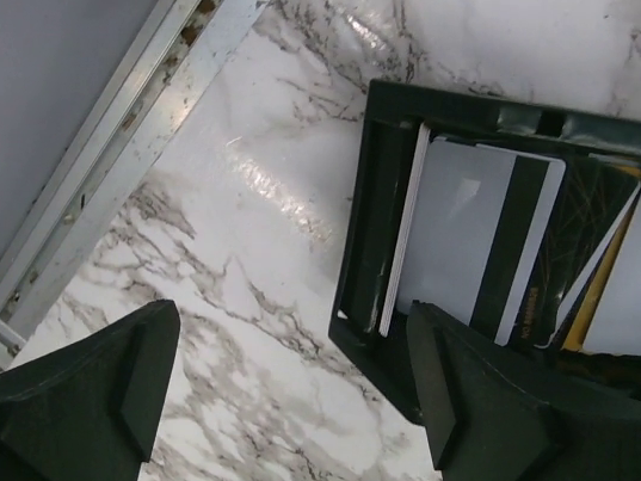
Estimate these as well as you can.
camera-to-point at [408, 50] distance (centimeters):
21
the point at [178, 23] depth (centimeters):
24
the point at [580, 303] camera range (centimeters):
20
